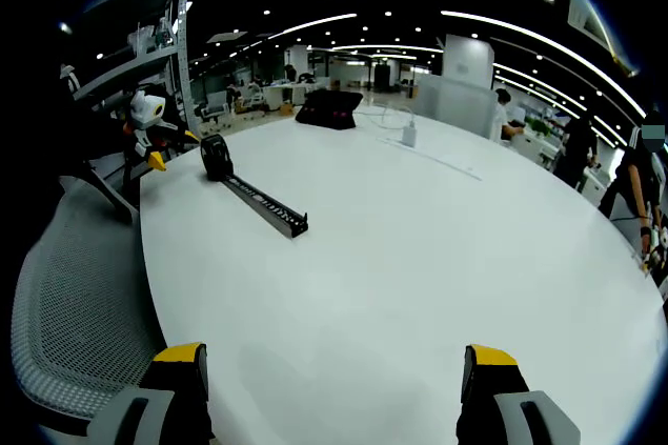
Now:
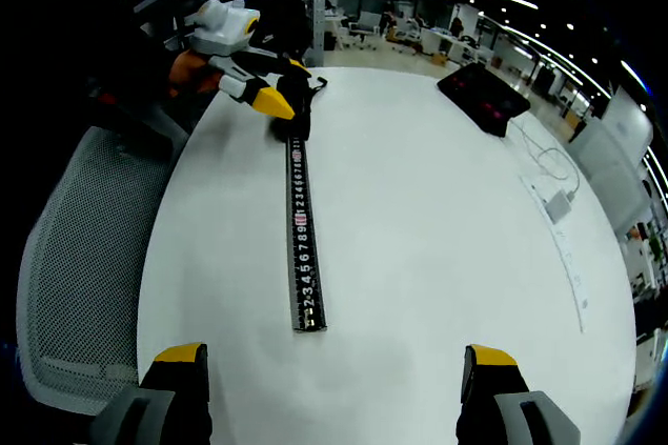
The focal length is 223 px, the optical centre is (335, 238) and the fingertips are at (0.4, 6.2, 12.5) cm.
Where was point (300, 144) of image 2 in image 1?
[232, 176]
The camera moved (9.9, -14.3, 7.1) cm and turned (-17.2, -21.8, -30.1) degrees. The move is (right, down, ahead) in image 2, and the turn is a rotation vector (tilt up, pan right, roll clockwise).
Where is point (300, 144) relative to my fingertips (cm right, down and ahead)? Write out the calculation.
Match in image 1: (232, 176)
Lens distortion: too large to triangulate
Estimated depth ≈ 25.8 cm
Right of the camera ≈ -4.3 cm
Down from the camera ≈ -11.6 cm
Offset = (right, down, depth) − fingertips = (-4.3, -11.6, 25.8) − (0.4, 6.2, 12.5) = (-4.7, -17.8, 13.3) cm
Between the fingers? no
